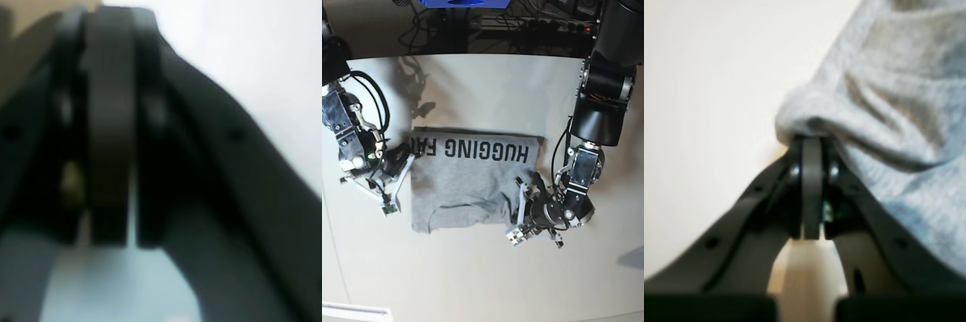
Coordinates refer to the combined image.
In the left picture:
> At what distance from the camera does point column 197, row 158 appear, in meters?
~0.08 meters.
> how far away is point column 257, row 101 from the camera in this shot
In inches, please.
~6 inches.
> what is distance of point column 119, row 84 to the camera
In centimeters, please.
~9 centimeters.
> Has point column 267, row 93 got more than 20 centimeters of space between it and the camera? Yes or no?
No.
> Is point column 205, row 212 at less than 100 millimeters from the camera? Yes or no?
Yes.
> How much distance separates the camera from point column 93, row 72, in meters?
~0.09 meters.
